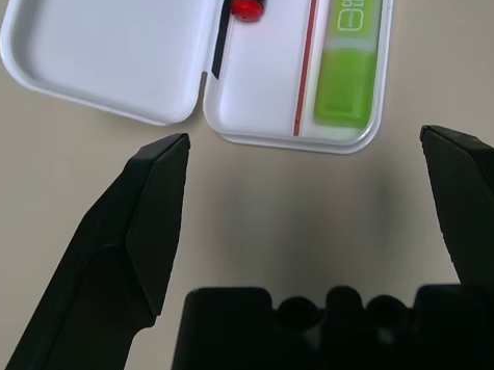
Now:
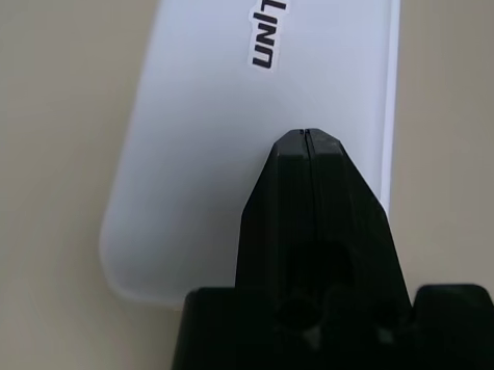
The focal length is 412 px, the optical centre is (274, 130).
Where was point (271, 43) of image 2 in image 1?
out of view
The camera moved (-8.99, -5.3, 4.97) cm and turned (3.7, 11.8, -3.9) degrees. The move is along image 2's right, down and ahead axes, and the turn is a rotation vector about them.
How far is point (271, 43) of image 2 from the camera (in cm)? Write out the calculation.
In image 1: out of view, so can't triangulate
Estimated depth ~ 12.3 cm
